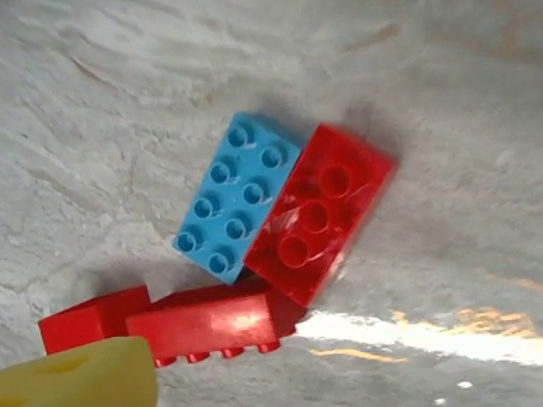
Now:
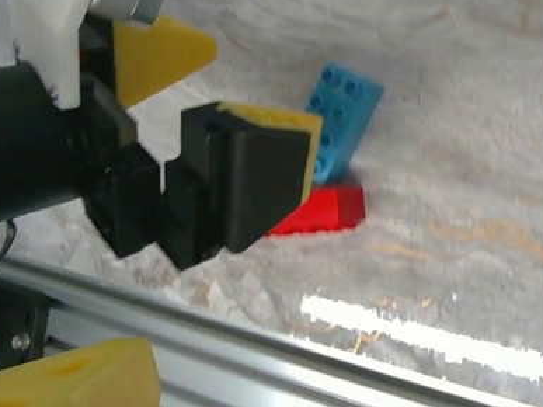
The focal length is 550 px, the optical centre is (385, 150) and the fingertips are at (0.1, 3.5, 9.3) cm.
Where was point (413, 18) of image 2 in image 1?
[348, 37]
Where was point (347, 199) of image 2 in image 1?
[279, 298]
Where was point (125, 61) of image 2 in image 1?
out of view
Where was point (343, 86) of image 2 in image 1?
[255, 134]
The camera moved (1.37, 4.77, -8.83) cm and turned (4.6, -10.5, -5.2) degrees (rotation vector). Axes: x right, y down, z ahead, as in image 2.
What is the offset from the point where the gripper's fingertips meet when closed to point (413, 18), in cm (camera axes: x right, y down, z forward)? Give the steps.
Match in image 1: (348, 37)
Lens distortion: small
With the camera's turn undone = (348, 37) rotated by (-4.6, 10.5, 5.2) degrees = (457, 84)
Parallax in y = 84 - 18 = 66 px
Pixels from centre = 84 - 150 = -66 px
Depth = (focal length * move down - pixels from centre * move ahead) / parallax = (550 * 4.77 - (-66) * (-8.83)) / 66 = (2623.5 - 582.78) / 66 = 2040.72 / 66 = 30.9 cm
Right of the camera = (x - centre x) * depth / focal length = (413 - 385) * 30.9 / 550 = 1.6 cm
Down from the camera = (y - centre y) * depth / focal length = (18 - 150) * 30.9 / 550 = -7.4 cm
From the fingertips = (right, down, depth) - fingertips = (1.6, -7.4, 30.9) - (0.1, 3.5, 9.3) = (1.5, -10.9, 21.6) cm
Between the fingers? no
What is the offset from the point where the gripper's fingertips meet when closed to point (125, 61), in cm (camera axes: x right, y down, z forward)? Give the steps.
Match in image 1: out of view, so can't triangulate
Depth by eye ≈ 27.5 cm
Right of the camera = (x - centre x) * depth / focal length = (125 - 385) * 27.5 / 550 = -13.0 cm
Down from the camera = (y - centre y) * depth / focal length = (61 - 150) * 27.5 / 550 = -4.5 cm
From the fingertips = (right, down, depth) - fingertips = (-13.0, -4.5, 27.5) - (0.1, 3.5, 9.3) = (-13.1, -8.0, 18.2) cm
Between the fingers? no
